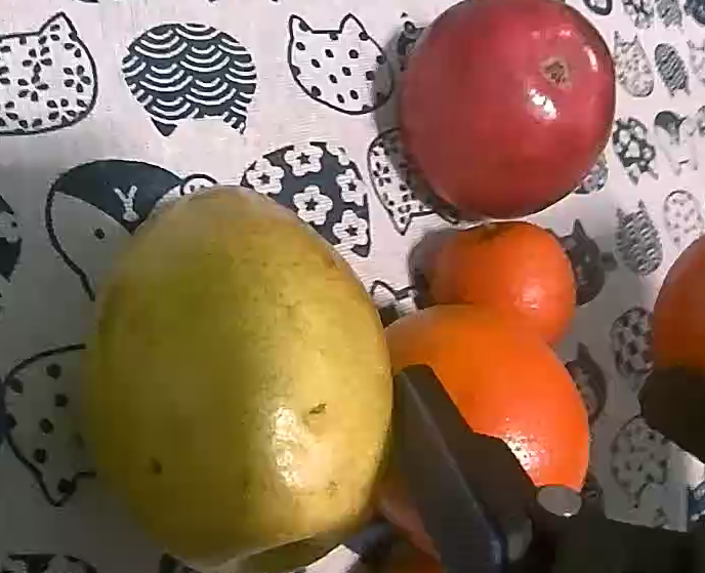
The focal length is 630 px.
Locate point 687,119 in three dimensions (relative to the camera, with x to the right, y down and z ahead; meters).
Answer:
(0.208, -0.089, 0.333)

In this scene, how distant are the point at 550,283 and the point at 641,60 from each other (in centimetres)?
21.6

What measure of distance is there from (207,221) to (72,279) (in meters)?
0.048

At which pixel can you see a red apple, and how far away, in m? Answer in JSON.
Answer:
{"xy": [508, 105], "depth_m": 0.169}

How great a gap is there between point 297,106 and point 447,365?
9.4 centimetres

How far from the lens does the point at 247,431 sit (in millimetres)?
91

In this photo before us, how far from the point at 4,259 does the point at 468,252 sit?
12.1 centimetres

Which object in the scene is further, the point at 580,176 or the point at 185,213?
the point at 580,176

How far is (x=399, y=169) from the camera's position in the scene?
0.203 meters

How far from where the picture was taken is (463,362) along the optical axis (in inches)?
5.29

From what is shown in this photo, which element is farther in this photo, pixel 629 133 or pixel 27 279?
pixel 629 133

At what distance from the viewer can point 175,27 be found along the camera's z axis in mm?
163

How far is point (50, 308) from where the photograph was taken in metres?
0.130

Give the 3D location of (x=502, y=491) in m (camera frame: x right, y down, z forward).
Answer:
(0.023, 0.030, 0.087)

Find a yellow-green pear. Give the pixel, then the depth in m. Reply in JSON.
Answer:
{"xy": [242, 381], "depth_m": 0.092}

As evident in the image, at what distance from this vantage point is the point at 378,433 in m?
0.104

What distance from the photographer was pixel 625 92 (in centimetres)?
30.2

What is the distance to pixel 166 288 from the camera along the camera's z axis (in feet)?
0.322
